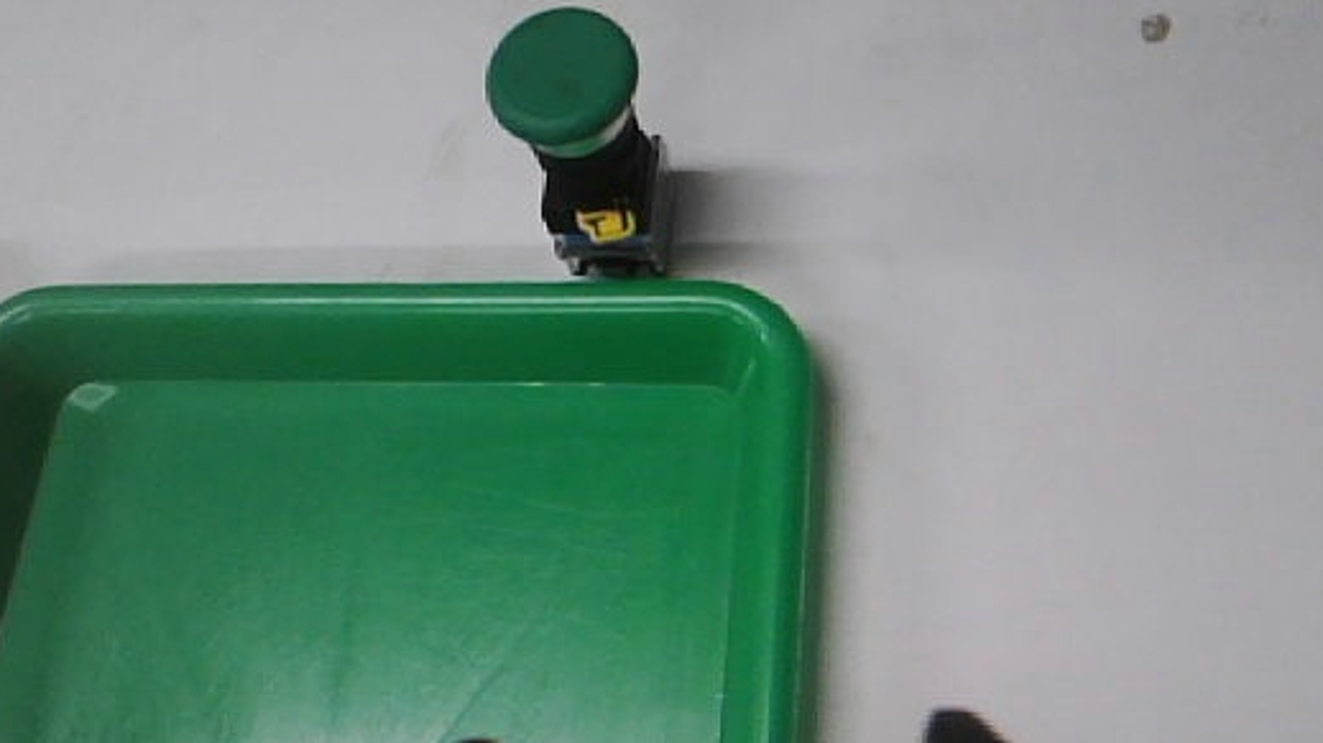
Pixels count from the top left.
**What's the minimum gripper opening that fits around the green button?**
1.5 inches

